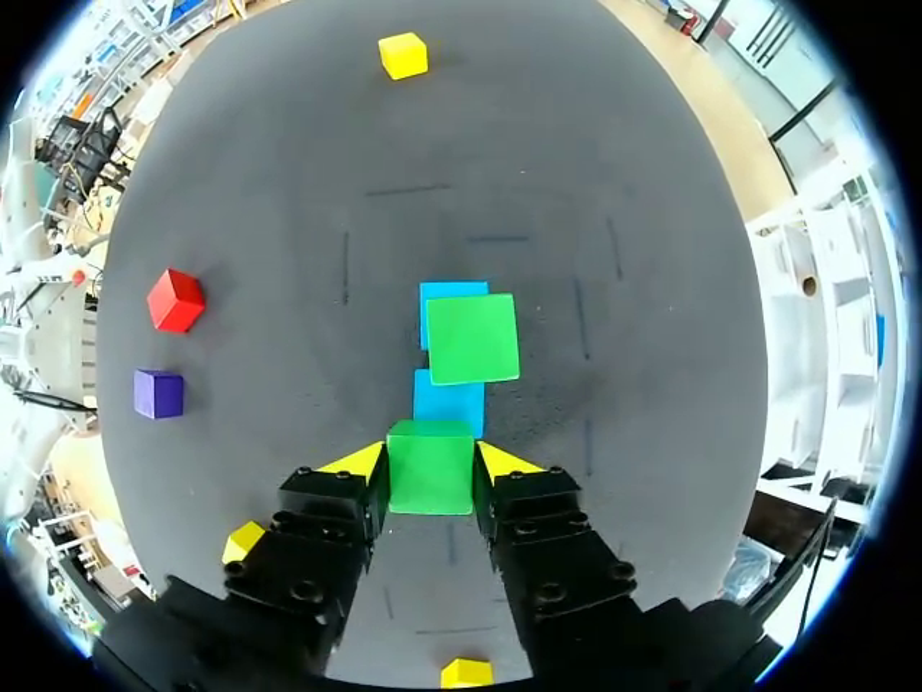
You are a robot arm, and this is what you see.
Input: To grasp the green cube at pixel (471, 327), what opening width is needed? (in centimeters) Round it. Digits only.
Output: 3
Input: what is distance of the green cube at pixel (471, 327) to the camera
(in centimeters) Round it. Digits only.
Output: 10
